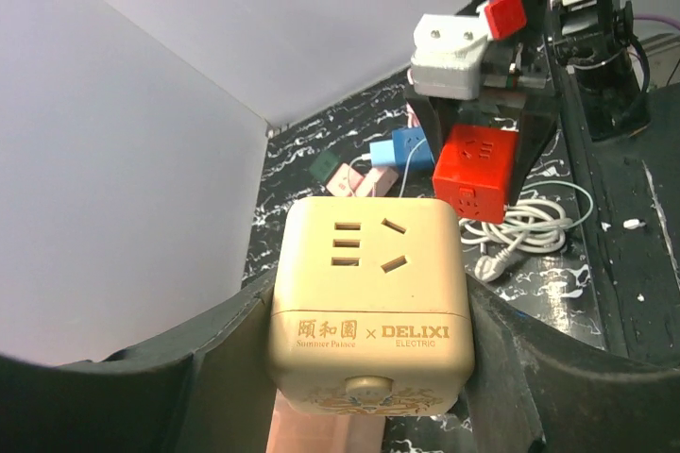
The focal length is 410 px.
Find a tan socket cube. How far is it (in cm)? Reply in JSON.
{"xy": [371, 344], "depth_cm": 10.1}
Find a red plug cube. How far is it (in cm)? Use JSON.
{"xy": [474, 162], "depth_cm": 33.0}
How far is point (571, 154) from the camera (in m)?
0.57
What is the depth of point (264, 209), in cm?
97.5
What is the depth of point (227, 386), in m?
0.09
